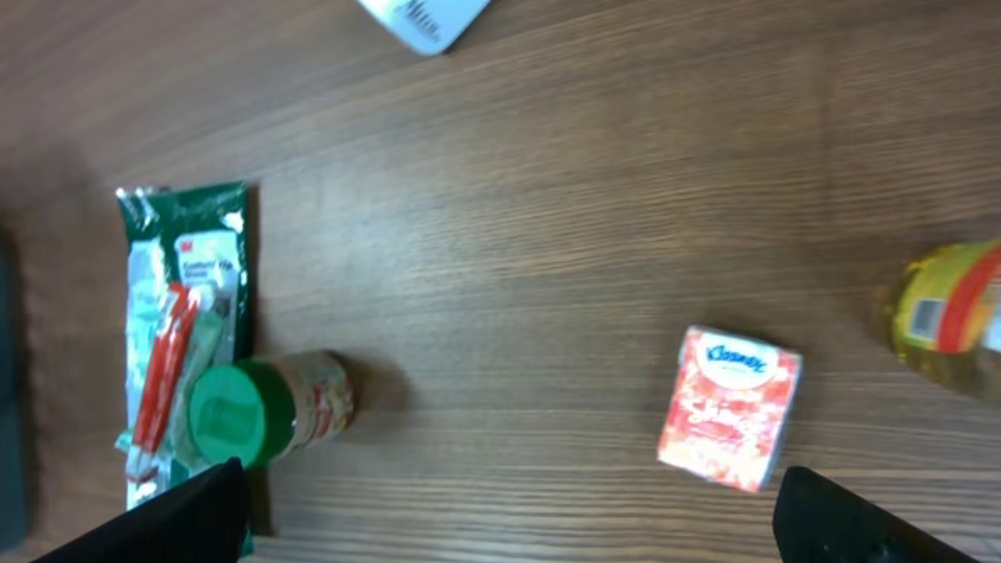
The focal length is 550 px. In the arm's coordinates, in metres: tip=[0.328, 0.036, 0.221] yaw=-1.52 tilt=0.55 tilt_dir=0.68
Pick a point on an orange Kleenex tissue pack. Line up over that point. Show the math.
Orange Kleenex tissue pack: at (737, 383)
Spot straight below the gripper: (652, 357)
Gap right in the picture ≈ 0.045 m
Gap up in the picture ≈ -0.008 m
Picture right, in the arm's axes = (cos(yaw), sin(yaw)) = (cos(-1.52), sin(-1.52)) = (0.051, -0.999)
Picture up, in the arm's axes = (-sin(yaw), cos(yaw)) = (0.999, 0.051)
Move = gap right × picture right + gap up × picture up = 0.045 × (0.051, -0.999) + (-0.008) × (0.999, 0.051) = (-0.006, -0.045) m
Goal = tip + move = (0.328, 0.036) + (-0.006, -0.045) = (0.322, -0.009) m
Distance to move = √((-0.006)² + (-0.045)²) = 0.045 m
Lined up to begin with (within 0.02 m)? 0.045 ≥ 0.02, so no
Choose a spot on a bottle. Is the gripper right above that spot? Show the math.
Bottle: at (268, 405)
Spot straight below the gripper: (652, 357)
Gap right in the picture ≈ -0.211 m
Gap up in the picture ≈ -0.030 m
Picture right, in the arm's axes = (cos(yaw), sin(yaw)) = (cos(-1.52), sin(-1.52)) = (0.051, -0.999)
Picture up, in the arm's axes = (-sin(yaw), cos(yaw)) = (0.999, 0.051)
Move = gap right × picture right + gap up × picture up = -0.211 × (0.051, -0.999) + (-0.030) × (0.999, 0.051) = (-0.041, 0.209) m
Goal = tip + move = (0.328, 0.036) + (-0.041, 0.209) = (0.287, 0.245) m
Distance to move = √((-0.041)² + 0.209²) = 0.213 m
Lined up (within 0.02 m)? 0.213 ≥ 0.02, so no
